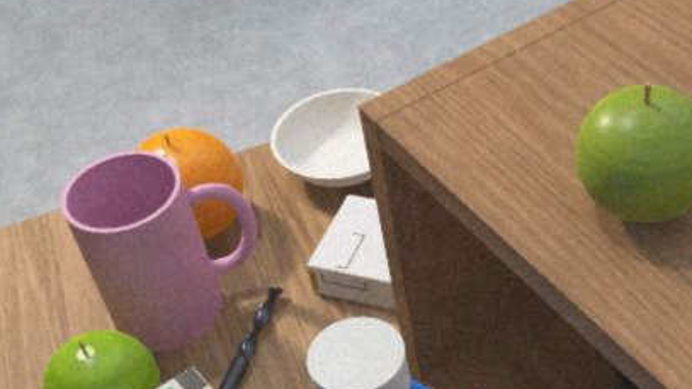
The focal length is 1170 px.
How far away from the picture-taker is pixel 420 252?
0.652 meters

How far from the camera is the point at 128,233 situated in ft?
2.350

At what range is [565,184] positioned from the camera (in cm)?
52.7

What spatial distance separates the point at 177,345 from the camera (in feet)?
2.585

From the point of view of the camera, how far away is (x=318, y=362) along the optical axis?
14.09 inches

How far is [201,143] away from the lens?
0.825 m

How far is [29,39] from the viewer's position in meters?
2.550

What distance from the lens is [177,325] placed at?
0.776m
